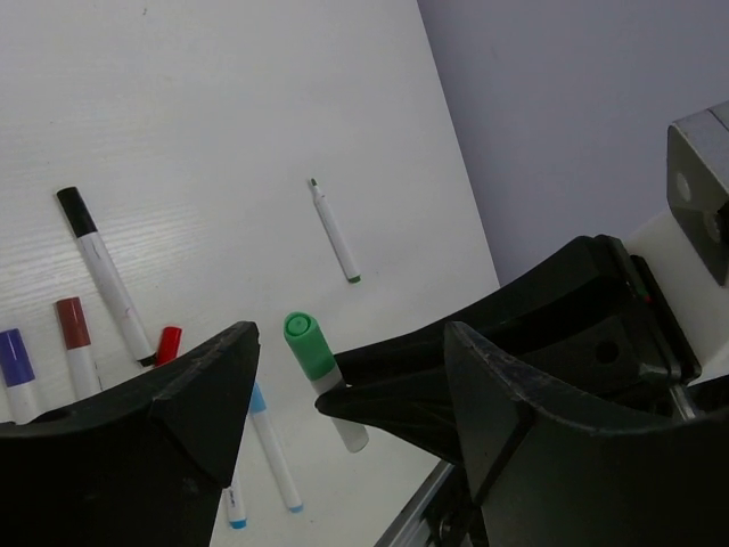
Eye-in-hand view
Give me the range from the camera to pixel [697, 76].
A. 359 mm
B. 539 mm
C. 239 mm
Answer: B
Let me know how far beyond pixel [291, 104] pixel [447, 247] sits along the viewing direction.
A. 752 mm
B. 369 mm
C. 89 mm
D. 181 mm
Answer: D
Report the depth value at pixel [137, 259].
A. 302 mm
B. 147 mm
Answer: A
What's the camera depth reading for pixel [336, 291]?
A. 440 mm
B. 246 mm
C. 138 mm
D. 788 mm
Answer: A
